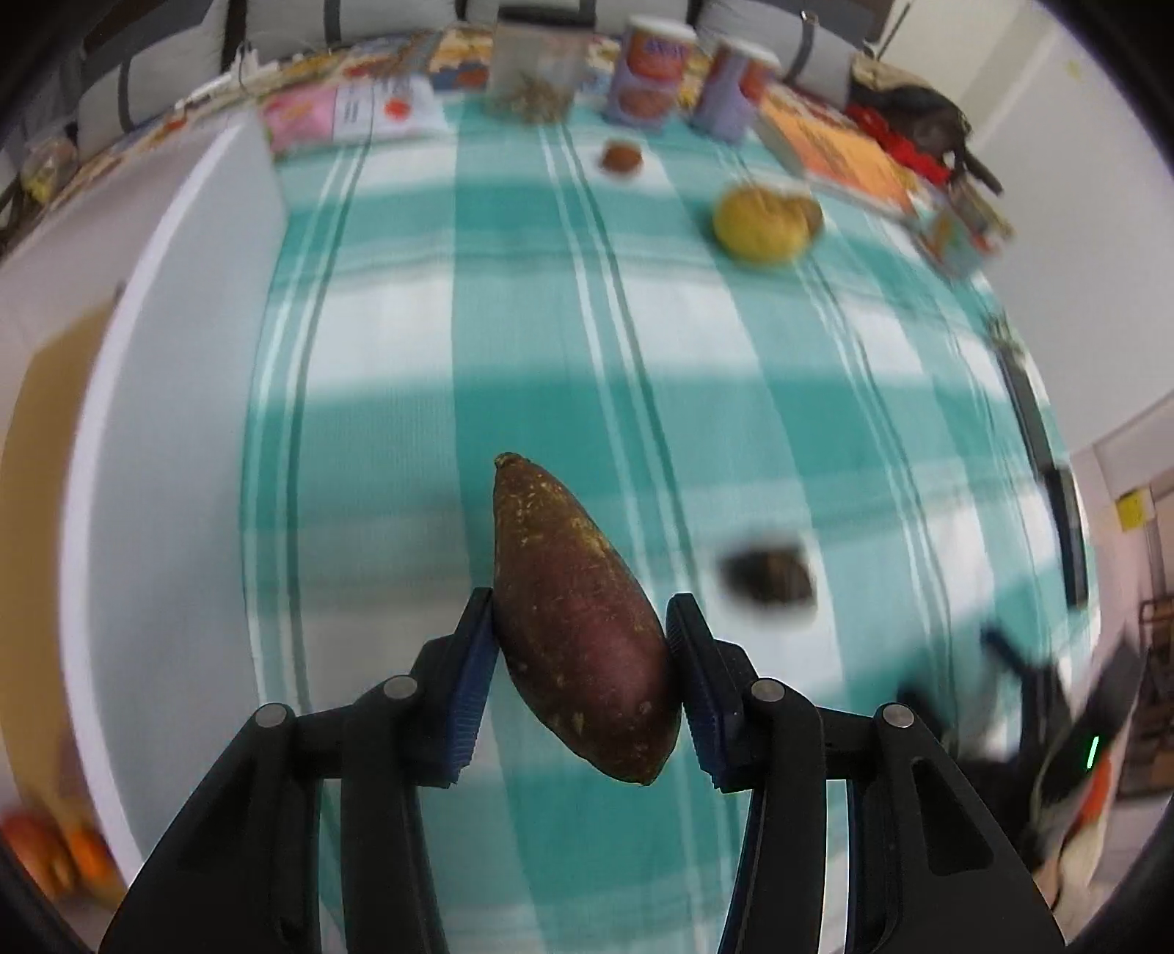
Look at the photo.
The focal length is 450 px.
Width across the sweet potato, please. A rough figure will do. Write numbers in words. four centimetres
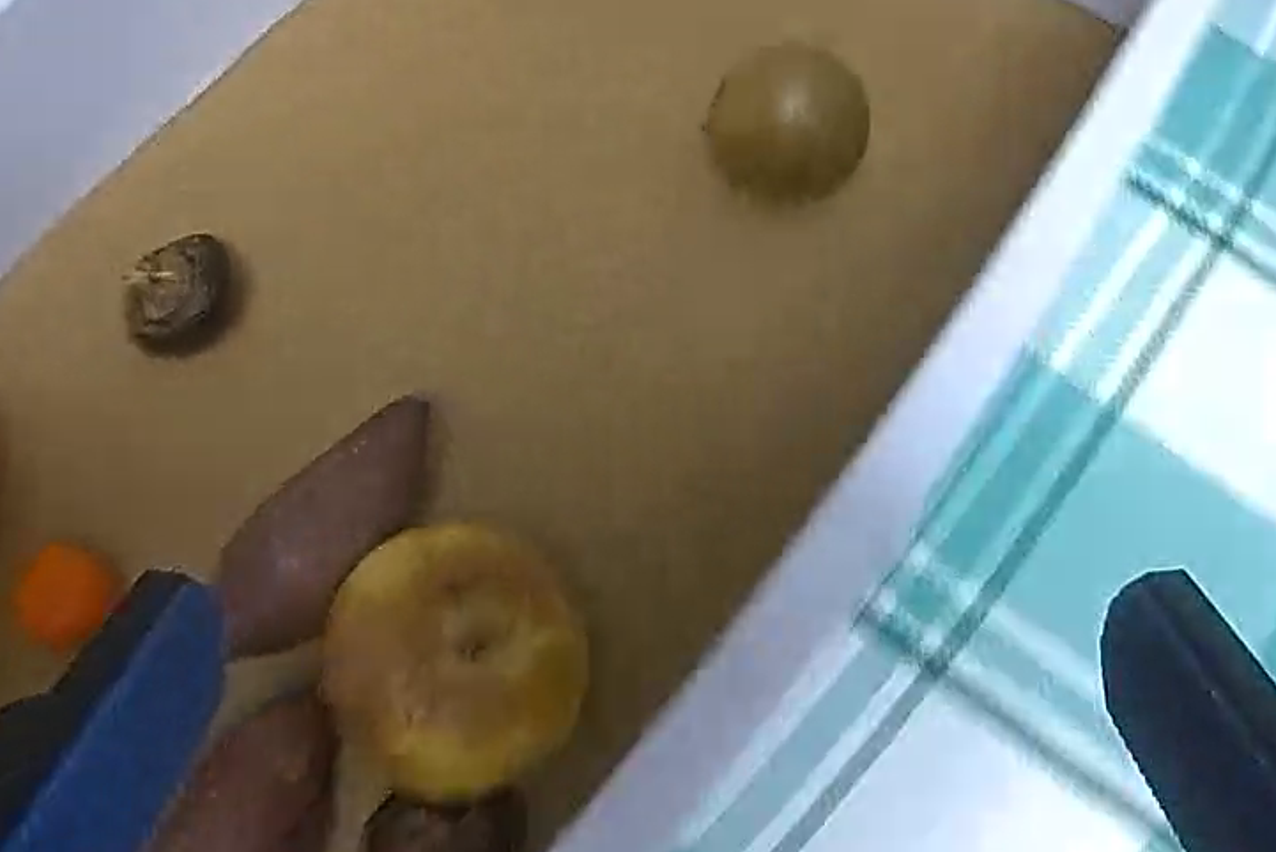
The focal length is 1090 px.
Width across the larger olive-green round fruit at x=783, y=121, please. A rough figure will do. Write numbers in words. five centimetres
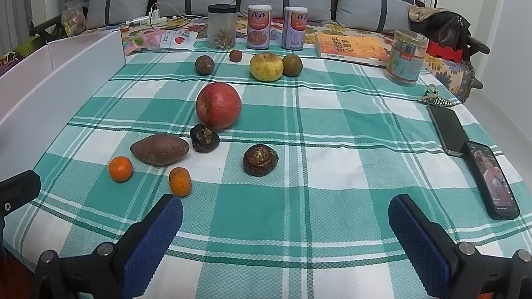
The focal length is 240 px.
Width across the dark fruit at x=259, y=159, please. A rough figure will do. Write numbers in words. four centimetres
